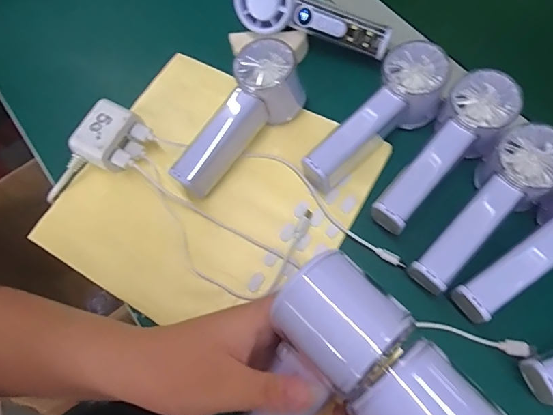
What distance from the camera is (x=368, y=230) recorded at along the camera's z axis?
34.9 cm

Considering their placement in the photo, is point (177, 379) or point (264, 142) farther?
point (264, 142)

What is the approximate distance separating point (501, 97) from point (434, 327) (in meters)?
0.194

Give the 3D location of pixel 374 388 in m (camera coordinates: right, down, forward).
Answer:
(0.045, 0.083, 0.181)

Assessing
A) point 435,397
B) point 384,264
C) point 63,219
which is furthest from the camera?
point 63,219

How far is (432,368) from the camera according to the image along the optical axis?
0.182 meters

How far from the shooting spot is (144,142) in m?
0.391

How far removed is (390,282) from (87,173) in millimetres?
300

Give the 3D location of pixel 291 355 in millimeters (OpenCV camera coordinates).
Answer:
(9, 85, 231)

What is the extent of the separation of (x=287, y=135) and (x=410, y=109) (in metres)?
0.119

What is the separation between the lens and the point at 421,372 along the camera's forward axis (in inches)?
7.08

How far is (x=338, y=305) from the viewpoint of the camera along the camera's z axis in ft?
0.641

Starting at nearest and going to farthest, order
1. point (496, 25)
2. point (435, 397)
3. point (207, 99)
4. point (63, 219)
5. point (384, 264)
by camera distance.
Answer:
point (435, 397), point (384, 264), point (63, 219), point (207, 99), point (496, 25)

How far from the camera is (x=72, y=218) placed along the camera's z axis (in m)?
0.392

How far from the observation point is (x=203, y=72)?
0.432 metres

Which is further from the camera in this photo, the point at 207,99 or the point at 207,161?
the point at 207,99

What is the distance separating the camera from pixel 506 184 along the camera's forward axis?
0.307 meters

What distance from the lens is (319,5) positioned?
15.22 inches

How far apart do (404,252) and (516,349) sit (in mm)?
109

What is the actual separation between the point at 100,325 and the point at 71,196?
0.562ft

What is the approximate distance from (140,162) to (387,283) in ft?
0.820

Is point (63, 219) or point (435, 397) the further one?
point (63, 219)

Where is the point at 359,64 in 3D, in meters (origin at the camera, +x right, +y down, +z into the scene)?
(0.093, -0.159, 0.447)
